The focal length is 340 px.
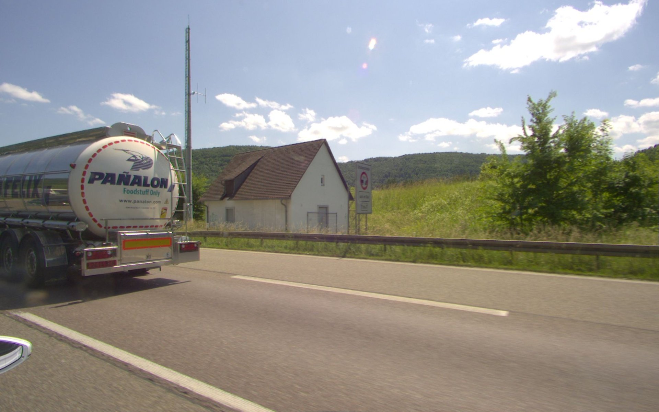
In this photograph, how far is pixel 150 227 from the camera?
7132 mm

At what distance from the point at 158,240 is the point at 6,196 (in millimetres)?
5063

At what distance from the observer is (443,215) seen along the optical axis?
20.3 meters

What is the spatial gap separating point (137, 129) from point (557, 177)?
15.0 m

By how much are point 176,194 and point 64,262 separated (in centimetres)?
247

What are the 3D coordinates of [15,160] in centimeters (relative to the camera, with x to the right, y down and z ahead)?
(-786, -123, 841)

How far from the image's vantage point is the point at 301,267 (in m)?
9.75

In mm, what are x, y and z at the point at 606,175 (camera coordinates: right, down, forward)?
(11723, -1479, 14292)

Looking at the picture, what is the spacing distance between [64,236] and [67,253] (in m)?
0.46

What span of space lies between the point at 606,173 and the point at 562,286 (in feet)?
34.9

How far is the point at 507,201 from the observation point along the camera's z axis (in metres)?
15.5

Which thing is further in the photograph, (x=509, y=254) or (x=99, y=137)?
(x=509, y=254)

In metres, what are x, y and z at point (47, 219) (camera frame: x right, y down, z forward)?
(-6.07, 0.14, 7.24)

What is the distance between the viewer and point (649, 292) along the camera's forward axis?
684 centimetres

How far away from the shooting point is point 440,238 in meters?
13.0

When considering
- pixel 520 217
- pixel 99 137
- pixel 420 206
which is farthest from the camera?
pixel 420 206

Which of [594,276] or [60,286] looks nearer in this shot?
[60,286]

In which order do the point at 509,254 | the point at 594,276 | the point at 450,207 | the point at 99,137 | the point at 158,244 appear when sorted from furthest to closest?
the point at 450,207
the point at 509,254
the point at 594,276
the point at 99,137
the point at 158,244

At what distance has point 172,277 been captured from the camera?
828 centimetres

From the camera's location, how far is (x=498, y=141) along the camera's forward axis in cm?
1496

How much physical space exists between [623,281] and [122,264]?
35.7 feet

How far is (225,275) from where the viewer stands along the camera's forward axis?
28.0 ft

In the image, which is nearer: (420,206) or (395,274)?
(395,274)
